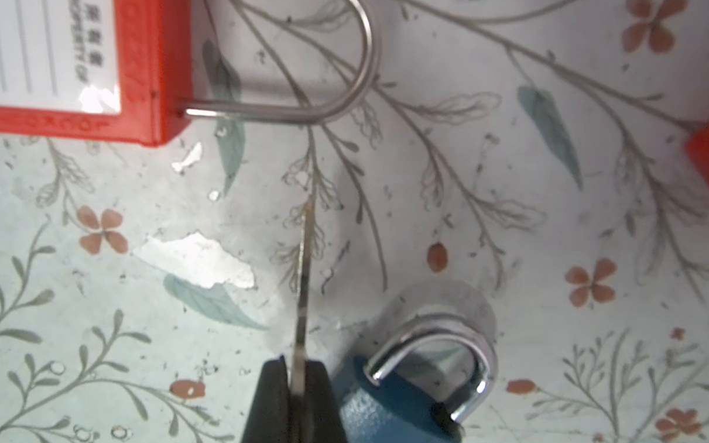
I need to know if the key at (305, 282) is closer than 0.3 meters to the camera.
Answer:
Yes.
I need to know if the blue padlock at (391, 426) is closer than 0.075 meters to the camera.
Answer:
No.
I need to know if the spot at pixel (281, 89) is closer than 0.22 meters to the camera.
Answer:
Yes.
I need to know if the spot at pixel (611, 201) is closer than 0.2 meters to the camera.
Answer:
Yes.
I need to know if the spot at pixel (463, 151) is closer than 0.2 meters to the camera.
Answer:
Yes.
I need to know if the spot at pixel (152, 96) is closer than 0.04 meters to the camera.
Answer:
No.
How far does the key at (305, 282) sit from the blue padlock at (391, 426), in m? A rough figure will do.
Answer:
~0.04 meters.
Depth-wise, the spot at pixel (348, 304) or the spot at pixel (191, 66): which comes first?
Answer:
The spot at pixel (191, 66).
